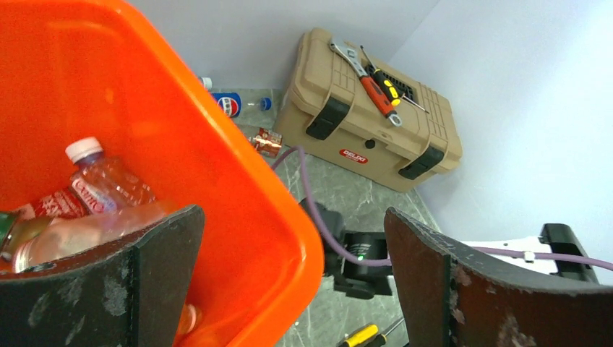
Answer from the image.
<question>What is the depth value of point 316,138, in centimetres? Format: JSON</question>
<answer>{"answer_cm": 70.4}</answer>
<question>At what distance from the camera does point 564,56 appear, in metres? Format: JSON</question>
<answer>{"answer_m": 0.649}</answer>
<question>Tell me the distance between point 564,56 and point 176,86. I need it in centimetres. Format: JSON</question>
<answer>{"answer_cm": 78.3}</answer>
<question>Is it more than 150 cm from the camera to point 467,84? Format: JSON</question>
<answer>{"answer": false}</answer>
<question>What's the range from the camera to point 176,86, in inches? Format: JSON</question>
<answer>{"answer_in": 9.7}</answer>
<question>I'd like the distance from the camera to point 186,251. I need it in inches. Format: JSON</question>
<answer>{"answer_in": 5.1}</answer>
